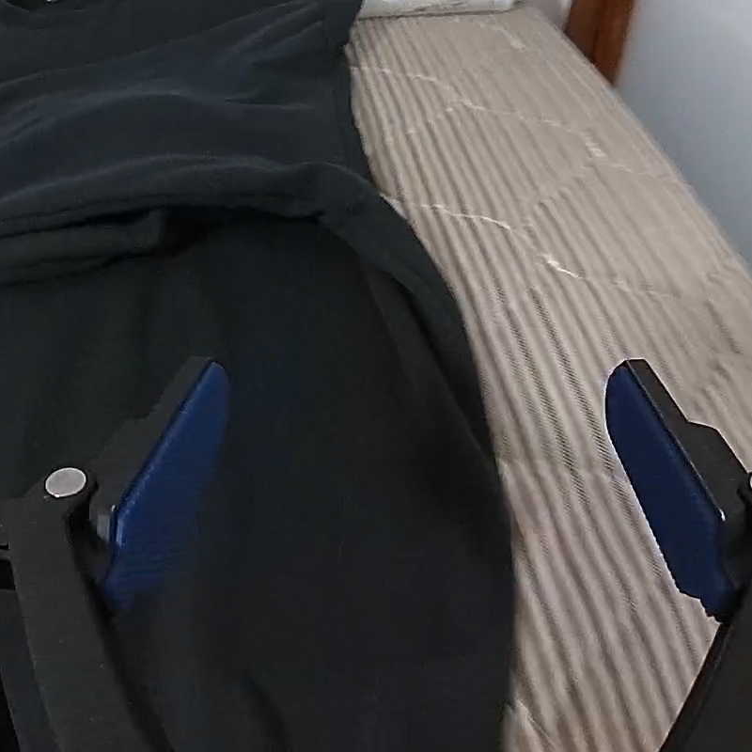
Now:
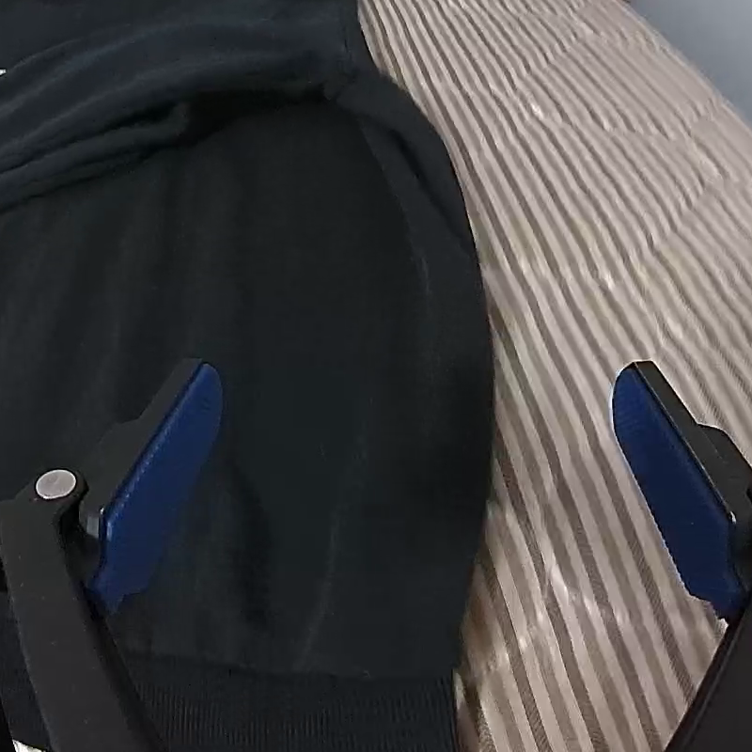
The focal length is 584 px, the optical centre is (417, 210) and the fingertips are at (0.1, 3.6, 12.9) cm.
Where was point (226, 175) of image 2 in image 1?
[207, 311]
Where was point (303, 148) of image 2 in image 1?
[297, 290]
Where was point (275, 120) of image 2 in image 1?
[263, 237]
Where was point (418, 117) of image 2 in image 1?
[424, 259]
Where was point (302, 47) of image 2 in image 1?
[297, 161]
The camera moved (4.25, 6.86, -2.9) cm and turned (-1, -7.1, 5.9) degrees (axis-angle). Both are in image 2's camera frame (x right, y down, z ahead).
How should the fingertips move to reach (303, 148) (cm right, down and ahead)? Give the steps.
Match in image 1: (297, 290)
Lens distortion: small
With the camera's turn undone = (297, 290) rotated by (1, 7.1, -5.9) degrees = (379, 286)
Parallax in y = 286 − 148 = 138 px
Pixels from centre = 286 − 210 = 76 px
Depth = (focal length × move down − pixels from centre × move ahead) / parallax = (584 × 6.86 − 76 × (-2.9)) / 138 = (4006.24 − (-220.4)) / 138 = 4226.64 / 138 = 30.6 cm
Right of the camera = (x − centre x) × depth / focal length = (303 − 417) × 30.6 / 584 = -6.0 cm
Down from the camera = (y − centre y) × depth / focal length = (148 − 210) × 30.6 / 584 = -3.2 cm
From the fingertips = (right, down, depth) − fingertips = (-6.0, -3.2, 30.6) − (0.1, 3.6, 12.9) = (-6.1, -6.8, 17.7) cm
Between the fingers? no
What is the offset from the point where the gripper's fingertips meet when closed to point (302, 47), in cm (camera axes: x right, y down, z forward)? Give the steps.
Match in image 1: (297, 161)
Lens distortion: small
With the camera's turn undone = (297, 161) rotated by (1, 7.1, -5.9) degrees = (366, 160)
Parallax in y = 160 − 47 = 113 px
Pixels from centre = 160 − 210 = -50 px
Depth = (focal length × move down − pixels from centre × move ahead) / parallax = (584 × 6.86 − (-50) × (-2.9)) / 113 = (4006.24 − 145) / 113 = 3861.24 / 113 = 34.2 cm
Right of the camera ≈ -7.1 cm
Down from the camera ≈ -10.0 cm
From the fingertips = (right, down, depth) − fingertips = (-7.1, -10.0, 34.2) − (0.1, 3.6, 12.9) = (-7.2, -13.6, 21.3) cm
Between the fingers? no
